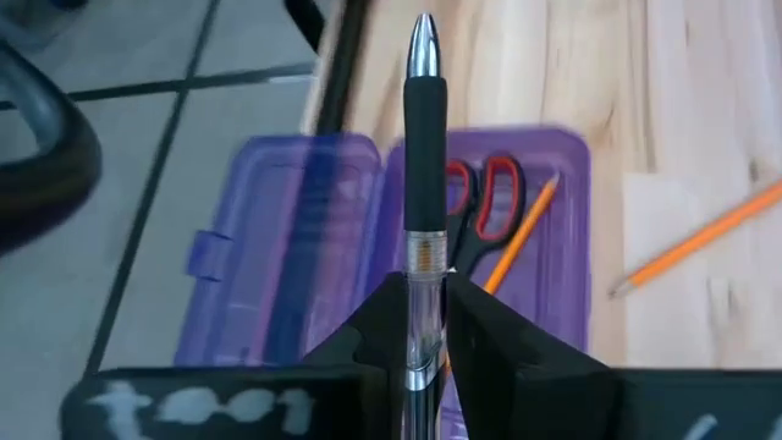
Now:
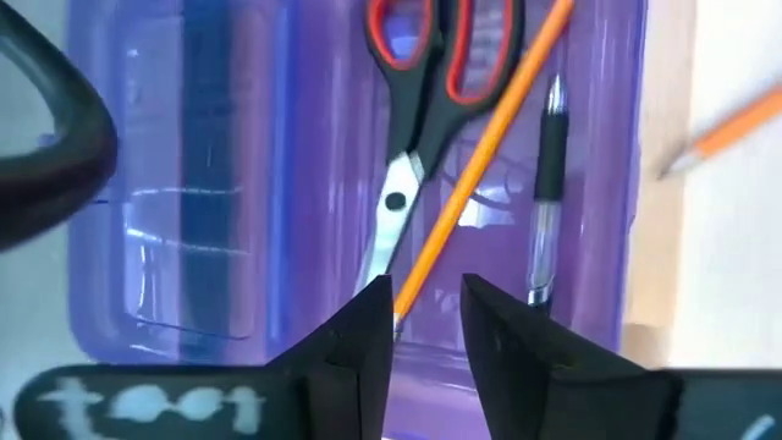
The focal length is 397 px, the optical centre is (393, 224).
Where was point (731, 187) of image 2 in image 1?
[654, 306]
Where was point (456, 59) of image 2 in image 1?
[483, 213]
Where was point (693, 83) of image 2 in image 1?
[624, 242]
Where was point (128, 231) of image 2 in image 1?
[225, 309]
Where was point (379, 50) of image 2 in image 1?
hidden
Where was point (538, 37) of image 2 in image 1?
[533, 207]
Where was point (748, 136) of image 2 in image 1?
[659, 275]
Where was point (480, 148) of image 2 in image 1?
[497, 269]
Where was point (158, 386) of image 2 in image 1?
on the gripper
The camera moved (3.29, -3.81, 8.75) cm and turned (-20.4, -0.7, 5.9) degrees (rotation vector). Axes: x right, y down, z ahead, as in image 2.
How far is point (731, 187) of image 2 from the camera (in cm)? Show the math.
Match in image 1: (654, 306)
Lens distortion: small
Without the rotation = (654, 306) rotated by (20.4, 0.7, -5.9) degrees = (661, 135)
Parallax in x = 661 − 731 = -70 px
Pixels from centre = 661 − 393 = 268 px
Depth = (focal length × move right − pixels from centre × move ahead) ÷ parallax = (397 × 3.29 − 268 × 8.75) ÷ (-70) = (1306.13 − 2345) ÷ (-70) = -1038.87 ÷ (-70) = 14.8 cm
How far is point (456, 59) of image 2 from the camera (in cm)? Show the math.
Match in image 1: (483, 213)
Lens distortion: small
Without the rotation = (483, 213) rotated by (20.4, 0.7, -5.9) degrees = (486, 53)
Parallax in x = 486 − 456 = 30 px
Pixels from centre = 486 − 393 = 93 px
Depth = (focal length × move right − pixels from centre × move ahead) ÷ parallax = (397 × 3.29 − 93 × 8.75) ÷ 30 = (1306.13 − 813.75) ÷ 30 = 492.38 ÷ 30 = 16.4 cm
